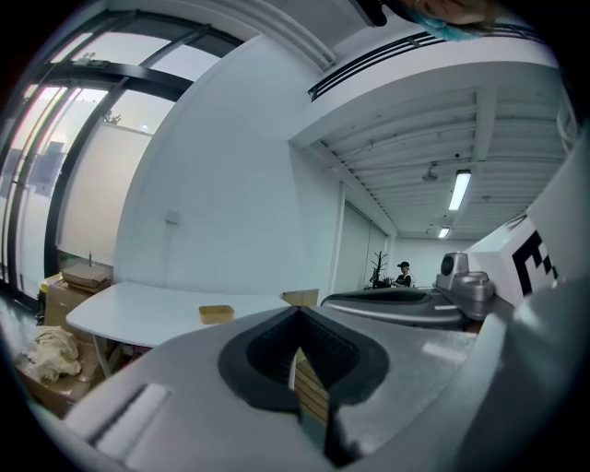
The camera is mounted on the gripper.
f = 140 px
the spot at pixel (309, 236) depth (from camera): 162 centimetres.
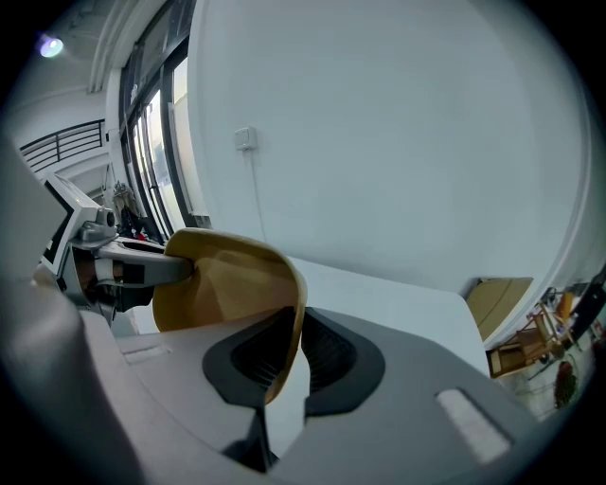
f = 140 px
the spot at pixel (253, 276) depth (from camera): 14 centimetres.
